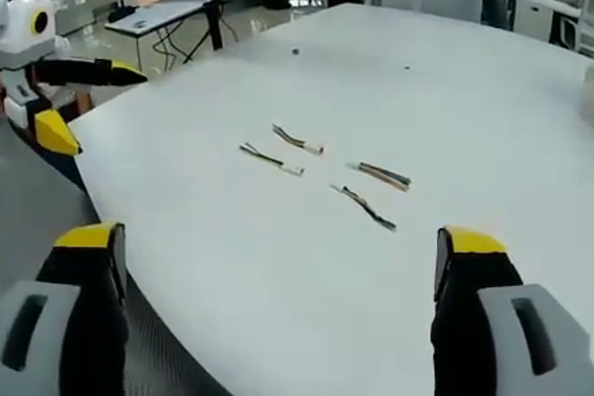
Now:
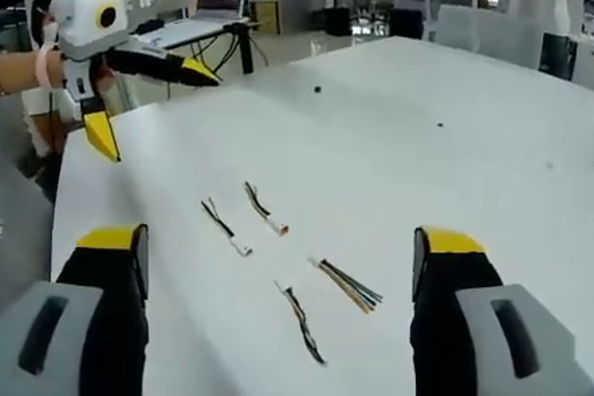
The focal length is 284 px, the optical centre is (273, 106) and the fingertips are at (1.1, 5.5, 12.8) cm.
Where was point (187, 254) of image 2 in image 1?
[248, 186]
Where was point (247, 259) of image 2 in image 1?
[301, 177]
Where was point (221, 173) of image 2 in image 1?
[245, 122]
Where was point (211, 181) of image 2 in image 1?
[240, 130]
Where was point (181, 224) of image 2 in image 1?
[227, 166]
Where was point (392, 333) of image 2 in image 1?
[427, 202]
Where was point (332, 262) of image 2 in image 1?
[367, 163]
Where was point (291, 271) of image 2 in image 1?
[340, 176]
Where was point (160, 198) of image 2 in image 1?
[195, 150]
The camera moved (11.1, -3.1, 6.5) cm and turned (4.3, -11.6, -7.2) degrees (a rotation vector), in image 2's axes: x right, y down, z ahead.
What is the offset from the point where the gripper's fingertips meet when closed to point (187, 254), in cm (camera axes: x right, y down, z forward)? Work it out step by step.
Match in image 1: (248, 186)
Lens distortion: too large to triangulate
Estimated depth ≈ 24.9 cm
Right of the camera ≈ -8.8 cm
Down from the camera ≈ 15.0 cm
Offset = (right, down, depth) − fingertips = (-8.8, 15.0, 24.9) − (1.1, 5.5, 12.8) = (-9.9, 9.5, 12.1) cm
Between the fingers? no
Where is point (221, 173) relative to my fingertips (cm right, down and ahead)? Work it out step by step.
Match in image 1: (245, 122)
Lens distortion: small
Without the rotation = (245, 122) rotated by (-4.3, 11.6, 7.2) degrees = (299, 143)
Shift in x = 299 − 221 = 78 px
Pixels from centre = 299 − 273 = 26 px
Depth = (focal length × move right − pixels from centre × move ahead) ÷ shift = (284 × 11.1 − 26 × 6.5) ÷ 78 = (3152.4 − 169) ÷ 78 = 2983.4 ÷ 78 = 38.2 cm
Right of the camera ≈ -7.2 cm
Down from the camera ≈ 9.4 cm
Offset = (right, down, depth) − fingertips = (-7.2, 9.4, 38.2) − (1.1, 5.5, 12.8) = (-8.3, 3.9, 25.4) cm
Between the fingers? no
